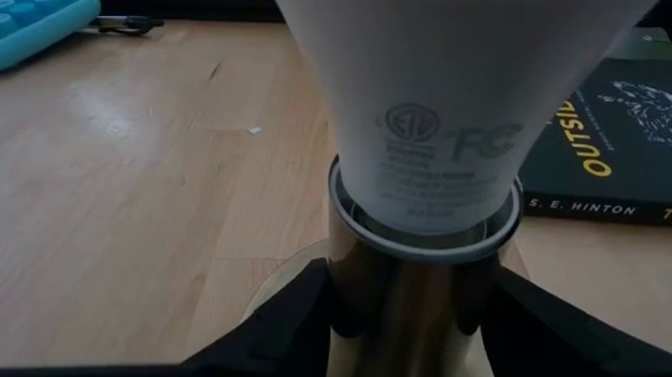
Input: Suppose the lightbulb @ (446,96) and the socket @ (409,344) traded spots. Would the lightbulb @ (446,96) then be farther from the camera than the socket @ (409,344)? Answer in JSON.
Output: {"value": "yes"}
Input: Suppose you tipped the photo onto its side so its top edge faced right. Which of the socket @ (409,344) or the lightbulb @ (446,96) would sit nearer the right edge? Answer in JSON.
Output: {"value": "the lightbulb"}
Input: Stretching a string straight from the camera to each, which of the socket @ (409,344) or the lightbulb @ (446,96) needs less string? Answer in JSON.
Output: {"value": "the lightbulb"}
